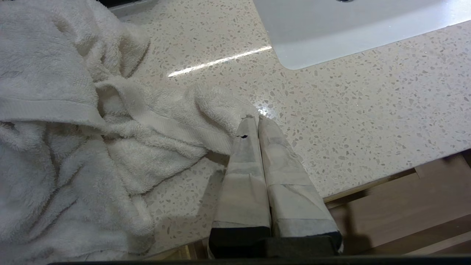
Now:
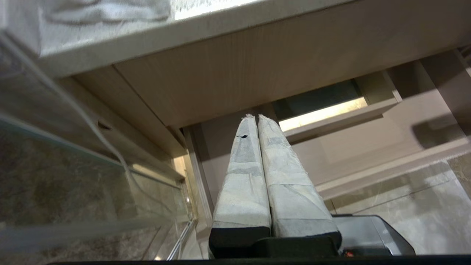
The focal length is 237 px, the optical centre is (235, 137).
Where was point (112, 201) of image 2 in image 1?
out of view
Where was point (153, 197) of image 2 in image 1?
out of view
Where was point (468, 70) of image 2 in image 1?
out of view
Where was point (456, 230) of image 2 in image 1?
out of view
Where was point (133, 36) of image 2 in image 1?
out of view
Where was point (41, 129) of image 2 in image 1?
out of view
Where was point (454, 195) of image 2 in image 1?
out of view
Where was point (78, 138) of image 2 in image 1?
out of view
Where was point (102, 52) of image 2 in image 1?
out of view
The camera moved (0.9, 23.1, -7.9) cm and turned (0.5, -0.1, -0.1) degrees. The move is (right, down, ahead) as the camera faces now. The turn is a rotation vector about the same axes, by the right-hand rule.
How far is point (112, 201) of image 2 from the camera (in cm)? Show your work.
Same point in image 1: out of view, so can't triangulate
Depth ≈ 42.4 cm
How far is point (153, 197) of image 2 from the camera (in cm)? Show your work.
Same point in image 1: out of view, so can't triangulate
Depth ≈ 65.0 cm
